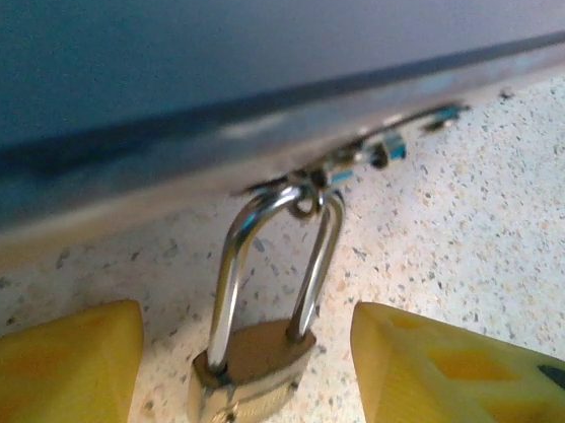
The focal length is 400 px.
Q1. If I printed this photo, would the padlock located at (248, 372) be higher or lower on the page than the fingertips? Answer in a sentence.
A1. The padlock located at (248, 372) is lower in the photo.

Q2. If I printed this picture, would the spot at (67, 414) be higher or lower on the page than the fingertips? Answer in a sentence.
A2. The spot at (67, 414) is lower in the picture.

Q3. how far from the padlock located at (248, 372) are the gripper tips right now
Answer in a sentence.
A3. The distance separating the padlock located at (248, 372) from the fingertips is 0.4 inches.

